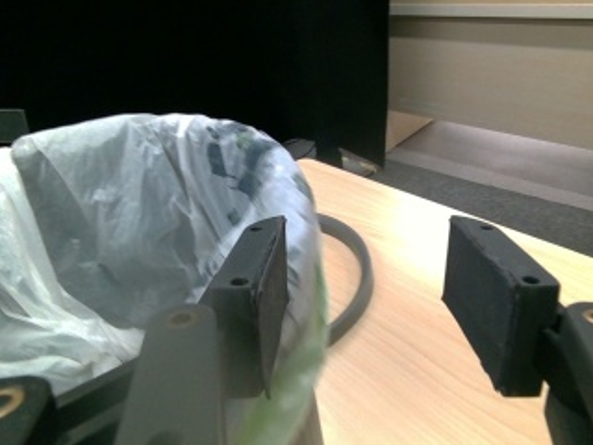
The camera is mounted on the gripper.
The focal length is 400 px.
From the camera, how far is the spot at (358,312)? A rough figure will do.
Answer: 0.44 m
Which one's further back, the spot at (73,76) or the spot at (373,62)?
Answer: the spot at (373,62)
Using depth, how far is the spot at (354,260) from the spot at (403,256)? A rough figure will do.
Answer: 0.06 m
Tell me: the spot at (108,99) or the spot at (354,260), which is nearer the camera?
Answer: the spot at (354,260)
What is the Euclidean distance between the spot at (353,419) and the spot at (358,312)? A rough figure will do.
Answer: 0.11 m
